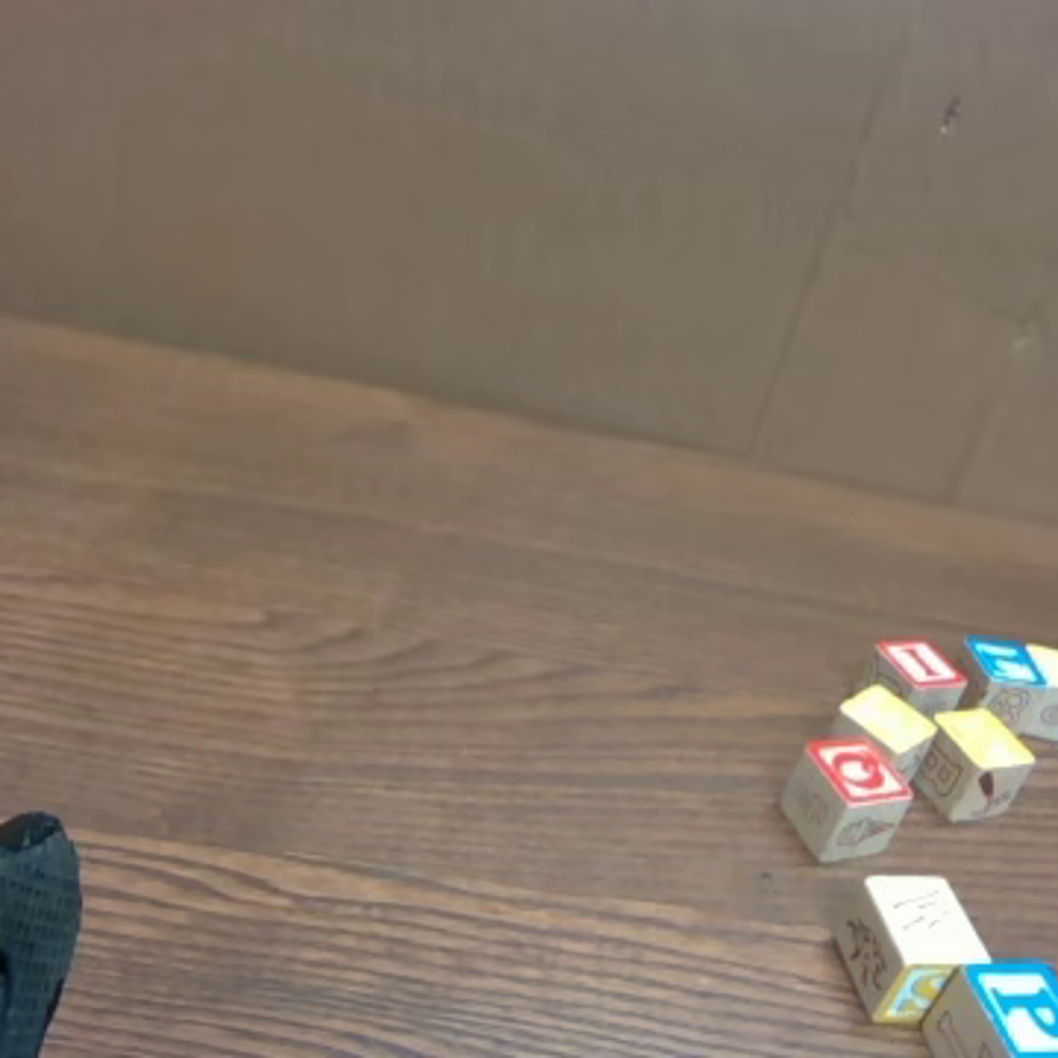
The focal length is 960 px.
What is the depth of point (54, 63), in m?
0.52
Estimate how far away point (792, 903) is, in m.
0.32
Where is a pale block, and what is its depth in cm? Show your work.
Pixel: (844, 803)
Endpoints: (802, 839), (886, 756)
Size in pixels = √((886 − 802)² + (839 − 756)²) = 118 px
Physical size ≈ 4.2 cm
Depth = focal length × physical size / size in pixels = 960 × 4.2 / 118 = 34.2 cm
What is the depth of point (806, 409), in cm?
61.7
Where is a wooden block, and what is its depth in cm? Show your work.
Pixel: (903, 930)
Endpoints: (852, 974), (962, 912)
Size in pixels = √((962 − 852)² + (974 − 912)²) = 126 px
Physical size ≈ 3.8 cm
Depth = focal length × physical size / size in pixels = 960 × 3.8 / 126 = 29.0 cm
